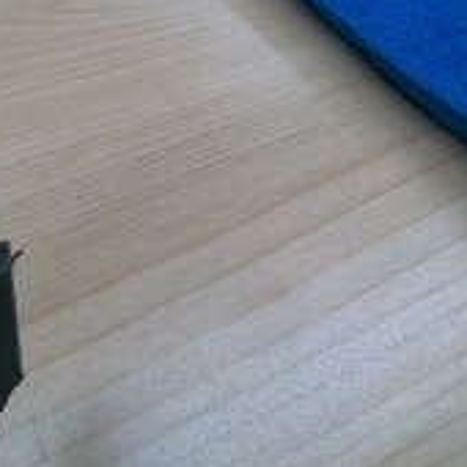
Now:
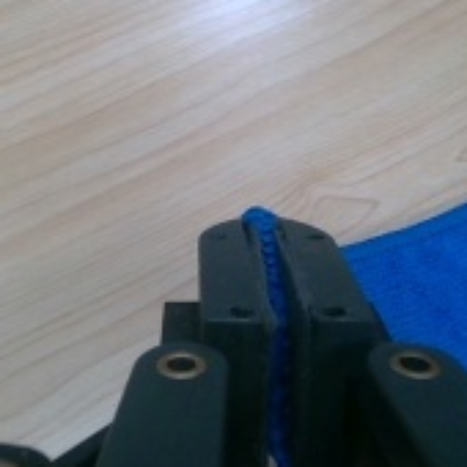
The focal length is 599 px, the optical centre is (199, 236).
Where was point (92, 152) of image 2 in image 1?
out of view
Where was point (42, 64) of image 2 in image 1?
out of view
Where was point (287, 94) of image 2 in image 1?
out of view
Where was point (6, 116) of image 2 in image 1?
out of view
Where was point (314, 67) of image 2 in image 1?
out of view
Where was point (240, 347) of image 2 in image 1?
on the gripper
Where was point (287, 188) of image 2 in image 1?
out of view
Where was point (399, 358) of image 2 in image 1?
on the gripper
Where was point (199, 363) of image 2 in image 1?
on the gripper
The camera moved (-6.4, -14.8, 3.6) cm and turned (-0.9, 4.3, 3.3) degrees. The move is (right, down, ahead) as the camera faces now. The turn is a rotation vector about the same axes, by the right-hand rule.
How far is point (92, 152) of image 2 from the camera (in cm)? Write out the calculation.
Match in image 1: out of view, so can't triangulate
Depth by eye ~ 21.6 cm
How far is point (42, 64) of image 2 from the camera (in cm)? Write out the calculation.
Match in image 1: out of view, so can't triangulate
Depth by eye ~ 23.9 cm
